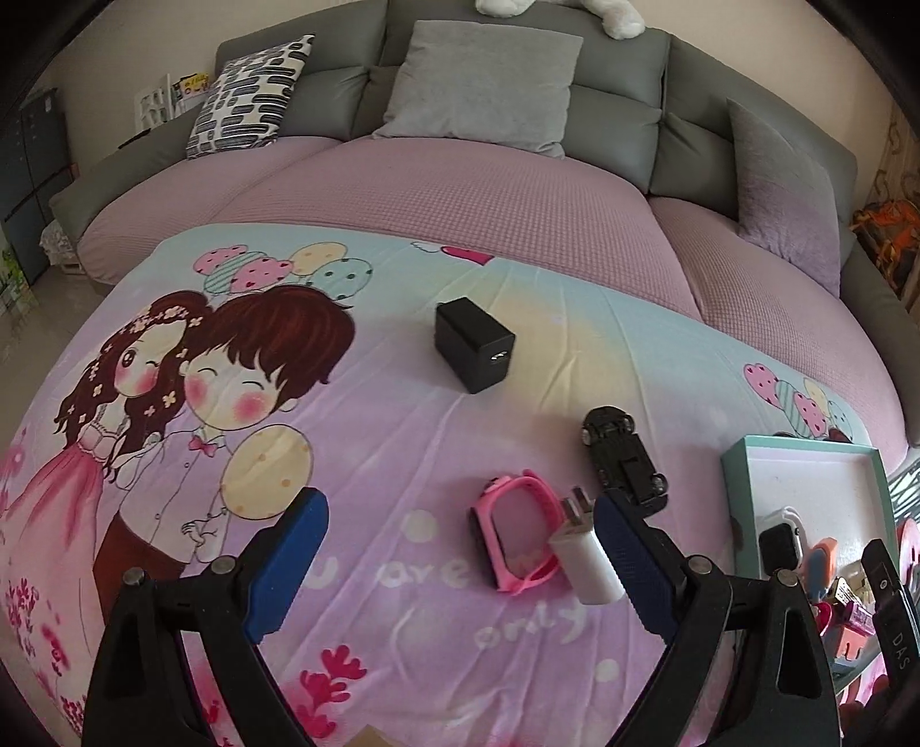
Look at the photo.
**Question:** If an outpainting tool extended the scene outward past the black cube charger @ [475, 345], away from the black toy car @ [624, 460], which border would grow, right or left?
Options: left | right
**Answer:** left

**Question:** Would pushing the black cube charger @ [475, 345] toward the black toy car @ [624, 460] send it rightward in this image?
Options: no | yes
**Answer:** yes

